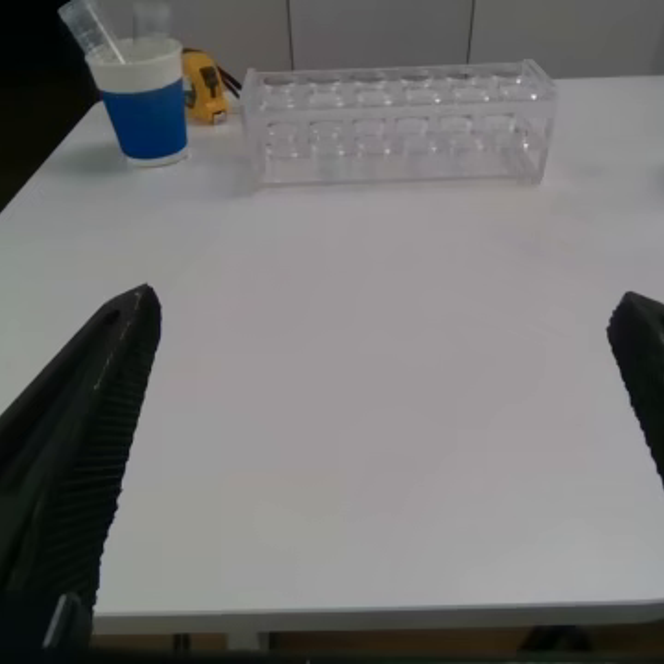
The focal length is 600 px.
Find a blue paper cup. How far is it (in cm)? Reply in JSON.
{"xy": [141, 83], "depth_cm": 47.7}
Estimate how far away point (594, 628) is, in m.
0.228
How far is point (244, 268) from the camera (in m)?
0.401
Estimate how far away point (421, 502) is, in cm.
25.8
